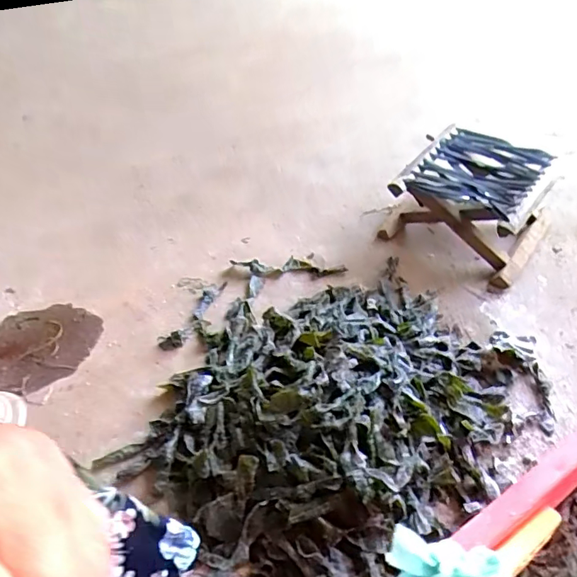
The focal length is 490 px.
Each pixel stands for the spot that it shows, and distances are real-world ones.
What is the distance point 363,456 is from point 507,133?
0.970 metres

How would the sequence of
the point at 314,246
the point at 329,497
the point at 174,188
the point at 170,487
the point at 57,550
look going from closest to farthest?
the point at 57,550
the point at 329,497
the point at 170,487
the point at 314,246
the point at 174,188

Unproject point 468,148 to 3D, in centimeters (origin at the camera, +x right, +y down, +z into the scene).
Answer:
(34.2, -26.6, 92.2)

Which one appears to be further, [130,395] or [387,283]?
[387,283]

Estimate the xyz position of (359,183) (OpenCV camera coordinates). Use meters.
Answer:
(0.148, -0.219, 1.015)

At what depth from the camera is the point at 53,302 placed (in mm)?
861

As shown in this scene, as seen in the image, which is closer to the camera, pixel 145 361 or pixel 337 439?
pixel 337 439

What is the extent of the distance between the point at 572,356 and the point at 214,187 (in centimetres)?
74.2

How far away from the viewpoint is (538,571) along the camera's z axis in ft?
1.233

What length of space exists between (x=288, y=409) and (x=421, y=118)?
85.4cm

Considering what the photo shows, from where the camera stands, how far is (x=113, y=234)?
0.940 m

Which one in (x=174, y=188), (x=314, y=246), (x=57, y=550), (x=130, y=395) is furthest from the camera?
(x=174, y=188)

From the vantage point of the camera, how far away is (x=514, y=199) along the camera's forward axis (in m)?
0.785

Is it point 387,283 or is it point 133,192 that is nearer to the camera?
point 387,283

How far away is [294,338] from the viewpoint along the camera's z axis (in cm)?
68.9

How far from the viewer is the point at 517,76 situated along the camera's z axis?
1230mm

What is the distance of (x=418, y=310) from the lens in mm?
798

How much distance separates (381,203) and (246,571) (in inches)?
28.62

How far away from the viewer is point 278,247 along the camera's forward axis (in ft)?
3.114

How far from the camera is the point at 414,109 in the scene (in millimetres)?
1135

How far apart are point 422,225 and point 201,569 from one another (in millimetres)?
707

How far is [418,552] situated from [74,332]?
2.326ft

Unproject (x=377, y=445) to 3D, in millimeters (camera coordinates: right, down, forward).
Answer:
(102, 180, 557)
